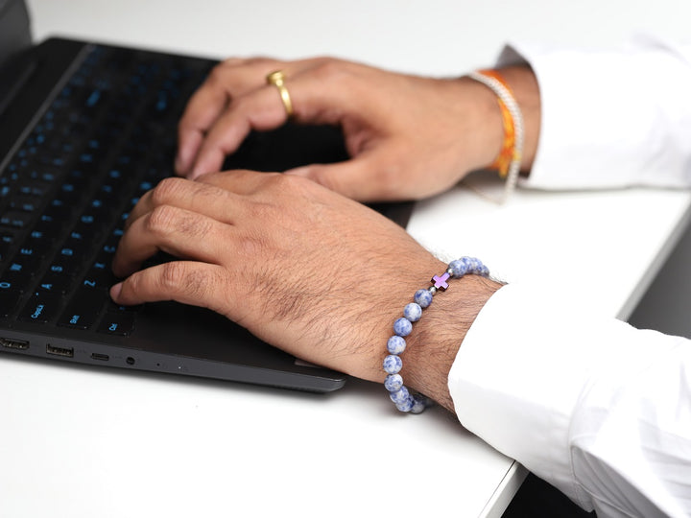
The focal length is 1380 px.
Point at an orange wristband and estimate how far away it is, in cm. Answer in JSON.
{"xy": [508, 129], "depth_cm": 70.6}
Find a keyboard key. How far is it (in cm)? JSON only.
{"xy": [83, 308], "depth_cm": 59.4}
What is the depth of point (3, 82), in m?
0.726
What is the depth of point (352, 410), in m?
0.581
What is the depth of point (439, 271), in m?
0.606
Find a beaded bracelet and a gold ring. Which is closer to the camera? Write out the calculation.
Beaded bracelet: pixel (406, 328), depth ≈ 57.5 cm
Gold ring: pixel (282, 89), depth ≈ 68.7 cm
Compare the depths: 57.5 < 68.7
Answer: beaded bracelet
